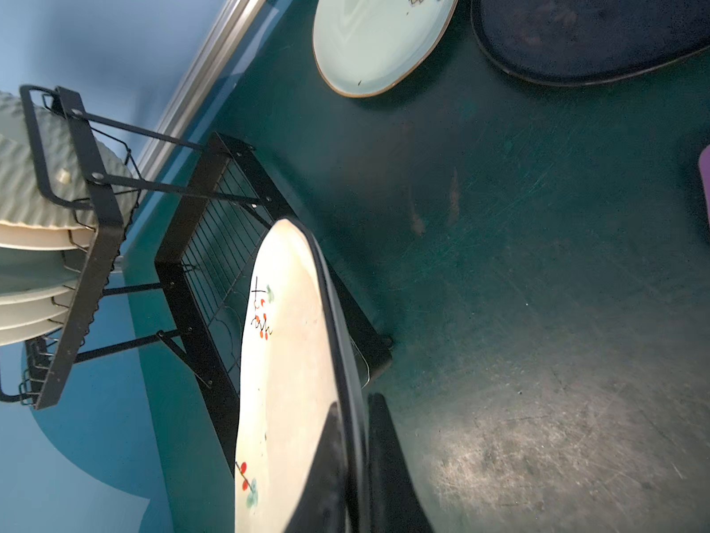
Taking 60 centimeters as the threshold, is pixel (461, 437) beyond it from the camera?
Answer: No.
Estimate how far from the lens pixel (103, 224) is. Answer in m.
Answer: 0.222 meters.
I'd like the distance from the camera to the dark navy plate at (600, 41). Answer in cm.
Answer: 23.3 centimeters.
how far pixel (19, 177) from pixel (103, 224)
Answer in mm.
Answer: 60 millimeters.
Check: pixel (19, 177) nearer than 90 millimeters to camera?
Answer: No.
